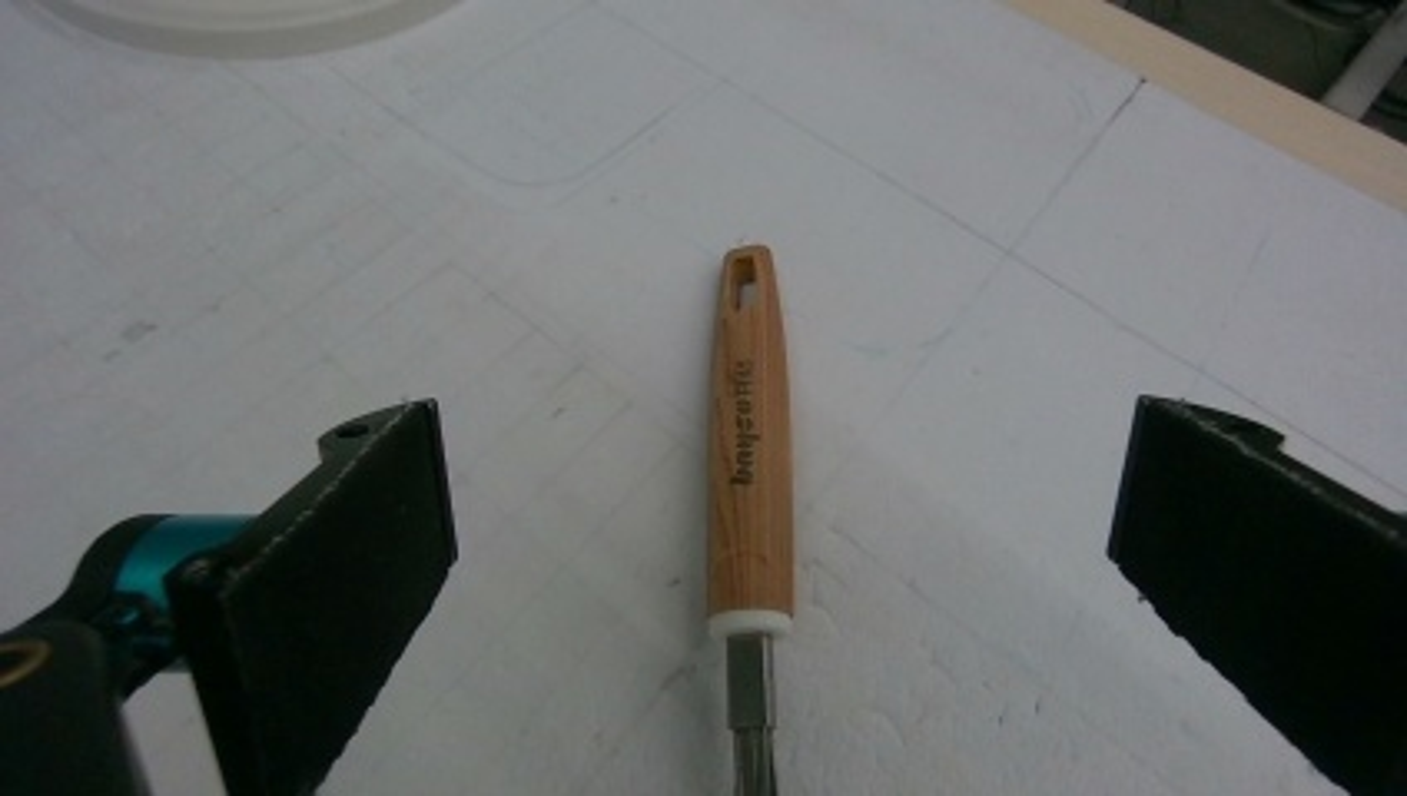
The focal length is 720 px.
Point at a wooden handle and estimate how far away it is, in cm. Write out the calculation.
Pixel: (748, 422)
Edges: (711, 441), (788, 441)
Span in the image = 788 - 711 = 77 px
True span: about 2.0 cm
Depth = focal length * true span / span in the image = 720 * 2.0 / 77 = 18.7 cm
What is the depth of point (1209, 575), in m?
0.076
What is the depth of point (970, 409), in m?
0.219
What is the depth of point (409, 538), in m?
0.080
